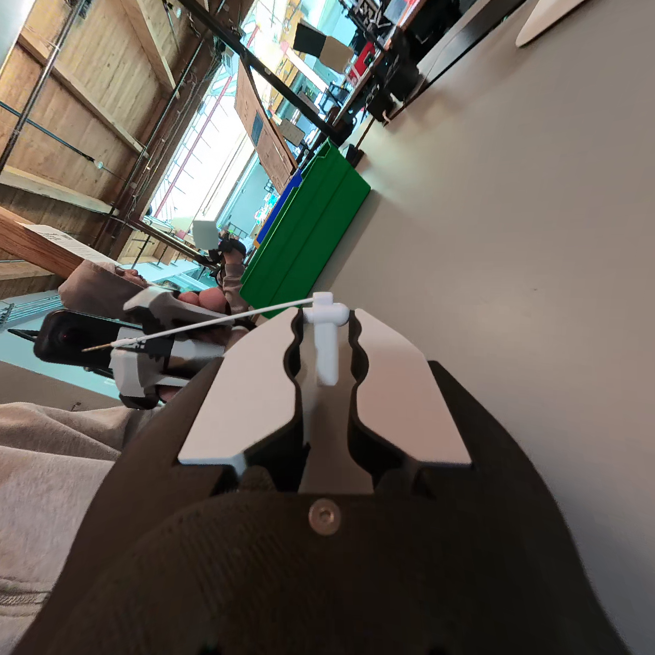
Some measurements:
- please estimate depth for the point at 83,224
I need it in cm.
- It's roughly 489.8 centimetres from the lens.
- hey which is further back, the point at 520,297 or the point at 261,450
- It would be the point at 520,297.
- What depth does the camera see the point at 17,160 at, in cm?
- Estimated at 313.8 centimetres.
- Which is farther out, the point at 616,323 or the point at 526,20?
- The point at 526,20, by depth.
- How far is the point at 89,425 from where the picture was taken, in cm?
- The depth is 34.0 centimetres.
